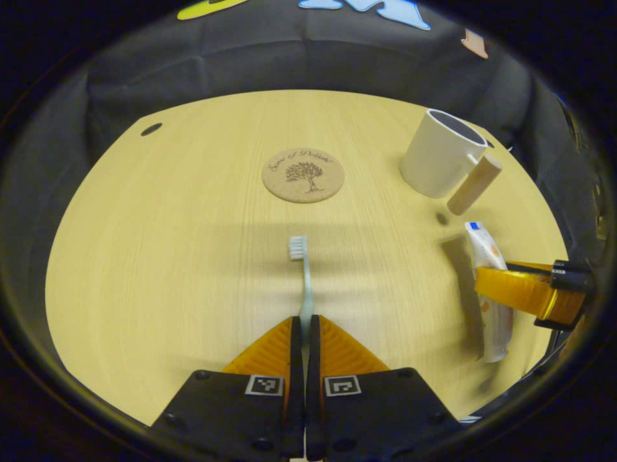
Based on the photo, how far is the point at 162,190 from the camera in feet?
0.77

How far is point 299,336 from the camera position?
0.360ft

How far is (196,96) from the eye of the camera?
0.48 m

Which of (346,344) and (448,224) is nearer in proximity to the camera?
(346,344)

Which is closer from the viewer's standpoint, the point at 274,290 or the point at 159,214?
the point at 274,290

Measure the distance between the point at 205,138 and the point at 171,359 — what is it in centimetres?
37.7

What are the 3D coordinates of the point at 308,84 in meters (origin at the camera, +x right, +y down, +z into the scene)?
(0.002, -0.533, 0.496)

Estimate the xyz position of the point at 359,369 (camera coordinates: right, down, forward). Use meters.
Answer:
(0.024, 0.074, 0.074)

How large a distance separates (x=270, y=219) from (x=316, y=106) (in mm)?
340

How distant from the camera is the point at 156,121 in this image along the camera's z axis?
36.1 centimetres

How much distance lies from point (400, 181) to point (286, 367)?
0.27 metres

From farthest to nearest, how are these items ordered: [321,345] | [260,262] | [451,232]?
[451,232]
[260,262]
[321,345]

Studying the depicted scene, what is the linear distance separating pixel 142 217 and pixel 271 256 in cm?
19.6

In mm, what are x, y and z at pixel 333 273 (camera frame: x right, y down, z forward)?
(24, 45, 191)

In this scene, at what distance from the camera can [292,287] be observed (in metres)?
0.18

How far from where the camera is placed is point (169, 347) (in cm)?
13.8

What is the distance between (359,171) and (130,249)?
328 millimetres

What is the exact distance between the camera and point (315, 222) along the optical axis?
0.717 ft

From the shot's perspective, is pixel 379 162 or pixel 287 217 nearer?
pixel 287 217

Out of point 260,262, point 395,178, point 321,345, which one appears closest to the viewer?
point 321,345

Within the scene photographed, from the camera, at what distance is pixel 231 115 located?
0.35 m

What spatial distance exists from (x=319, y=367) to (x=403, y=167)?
0.28 meters

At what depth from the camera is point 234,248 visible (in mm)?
200
